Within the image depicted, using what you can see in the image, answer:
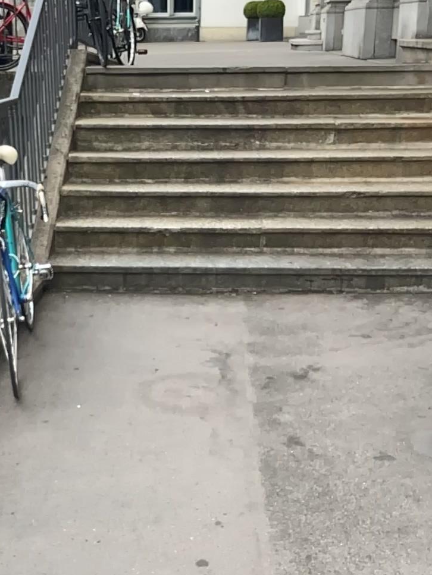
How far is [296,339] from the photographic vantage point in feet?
16.0

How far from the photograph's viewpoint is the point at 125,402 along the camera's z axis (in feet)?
13.2

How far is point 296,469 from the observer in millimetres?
3455

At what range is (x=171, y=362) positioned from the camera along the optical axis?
4.53m

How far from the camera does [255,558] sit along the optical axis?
2.84m

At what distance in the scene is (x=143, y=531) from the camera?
2.96 metres
